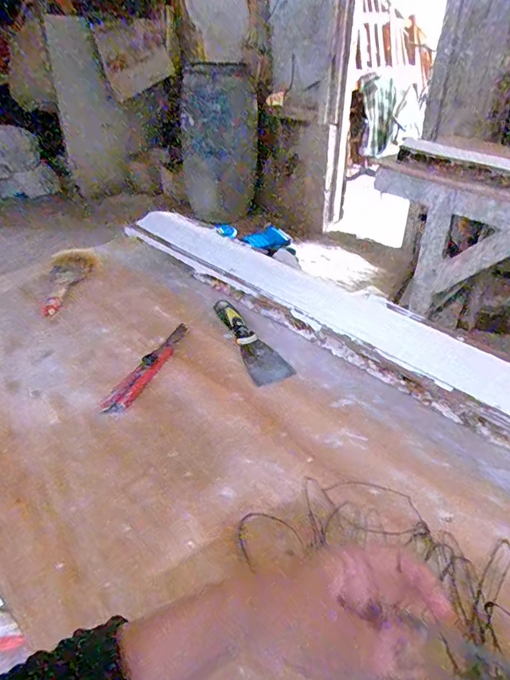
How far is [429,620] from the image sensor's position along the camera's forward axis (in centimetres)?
35.8

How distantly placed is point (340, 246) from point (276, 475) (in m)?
2.376

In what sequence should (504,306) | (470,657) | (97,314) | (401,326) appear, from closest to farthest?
(470,657), (401,326), (97,314), (504,306)

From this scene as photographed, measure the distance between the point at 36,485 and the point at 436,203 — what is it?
4.177ft

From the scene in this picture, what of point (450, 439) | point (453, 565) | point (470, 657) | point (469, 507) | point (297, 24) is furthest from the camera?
point (297, 24)

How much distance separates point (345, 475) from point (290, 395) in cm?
13.5

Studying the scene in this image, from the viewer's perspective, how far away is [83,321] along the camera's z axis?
703 millimetres

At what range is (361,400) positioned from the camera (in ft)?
1.872

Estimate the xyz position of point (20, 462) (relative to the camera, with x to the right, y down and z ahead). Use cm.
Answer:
(-25.1, 13.1, 48.5)

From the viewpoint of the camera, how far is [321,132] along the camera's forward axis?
101.32 inches

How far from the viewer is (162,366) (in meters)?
0.611

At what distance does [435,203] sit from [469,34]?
106.7 centimetres

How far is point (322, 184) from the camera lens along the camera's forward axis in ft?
8.851

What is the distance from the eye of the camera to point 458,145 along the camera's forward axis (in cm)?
199.0

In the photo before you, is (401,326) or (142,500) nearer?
(142,500)

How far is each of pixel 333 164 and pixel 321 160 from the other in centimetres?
7.6

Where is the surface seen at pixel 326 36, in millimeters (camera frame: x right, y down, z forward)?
(358, -1523, 2275)

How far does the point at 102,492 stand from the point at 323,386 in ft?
0.957

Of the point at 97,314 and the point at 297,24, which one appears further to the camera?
the point at 297,24

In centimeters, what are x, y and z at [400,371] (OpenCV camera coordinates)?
(18.0, 4.0, 56.2)

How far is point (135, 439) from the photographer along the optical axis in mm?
513

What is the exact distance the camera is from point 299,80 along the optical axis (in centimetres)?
251.0
